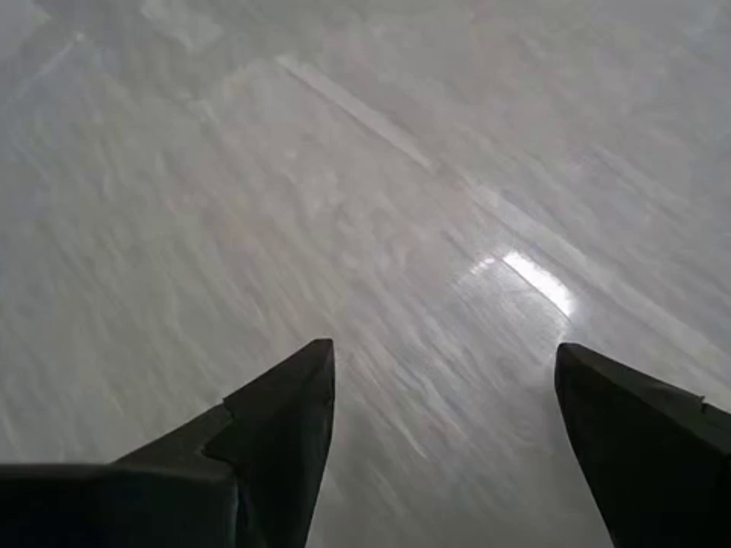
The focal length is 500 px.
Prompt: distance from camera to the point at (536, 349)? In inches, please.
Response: Roughly 5 inches from the viewpoint.

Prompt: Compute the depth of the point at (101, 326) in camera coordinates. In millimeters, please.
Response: Maybe 176 millimeters.

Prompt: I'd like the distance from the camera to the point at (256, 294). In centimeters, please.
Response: 16 centimeters, roughly.

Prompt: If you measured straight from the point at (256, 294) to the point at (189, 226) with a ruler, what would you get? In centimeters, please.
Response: That's roughly 4 centimeters.

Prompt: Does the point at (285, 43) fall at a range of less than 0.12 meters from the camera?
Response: no

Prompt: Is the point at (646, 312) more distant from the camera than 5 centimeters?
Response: yes

